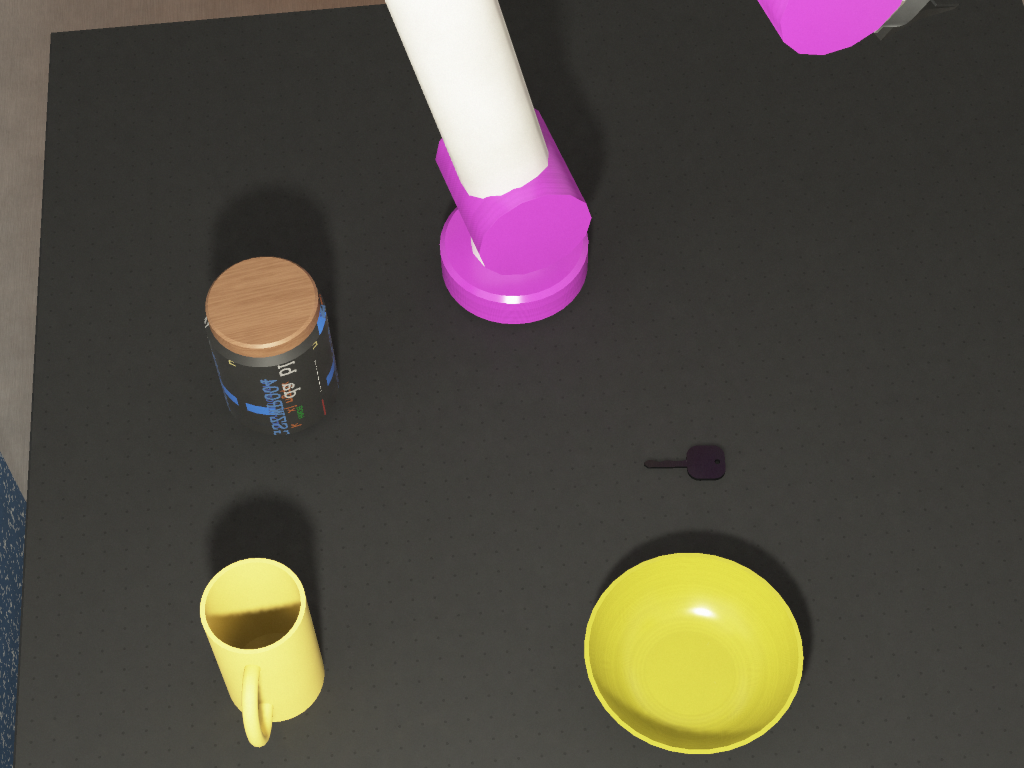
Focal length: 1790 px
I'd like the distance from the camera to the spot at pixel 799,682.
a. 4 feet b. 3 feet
a.

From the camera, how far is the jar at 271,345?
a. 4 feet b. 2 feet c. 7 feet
a.

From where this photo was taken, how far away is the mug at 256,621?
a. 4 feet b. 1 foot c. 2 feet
a.

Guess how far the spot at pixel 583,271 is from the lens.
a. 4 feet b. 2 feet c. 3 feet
a.

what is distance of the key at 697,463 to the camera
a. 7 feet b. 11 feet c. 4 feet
c.

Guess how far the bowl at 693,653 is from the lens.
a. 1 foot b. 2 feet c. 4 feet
c.

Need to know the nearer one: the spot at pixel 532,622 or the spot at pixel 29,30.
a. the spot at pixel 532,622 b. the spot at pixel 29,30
a.

